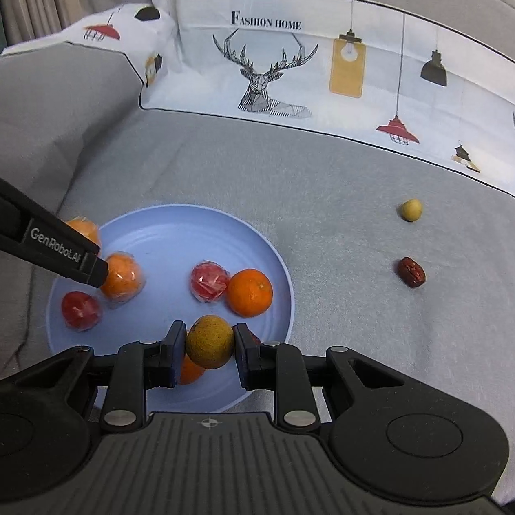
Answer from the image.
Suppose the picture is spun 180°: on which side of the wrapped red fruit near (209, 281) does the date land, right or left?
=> left
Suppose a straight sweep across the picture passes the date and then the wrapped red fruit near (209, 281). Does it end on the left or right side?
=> left
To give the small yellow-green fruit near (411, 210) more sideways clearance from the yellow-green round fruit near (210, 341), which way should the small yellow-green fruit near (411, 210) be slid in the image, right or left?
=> right
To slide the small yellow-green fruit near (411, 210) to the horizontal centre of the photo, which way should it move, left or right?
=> left
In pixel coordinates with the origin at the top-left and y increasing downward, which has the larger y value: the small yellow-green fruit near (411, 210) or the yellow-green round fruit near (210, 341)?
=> the yellow-green round fruit
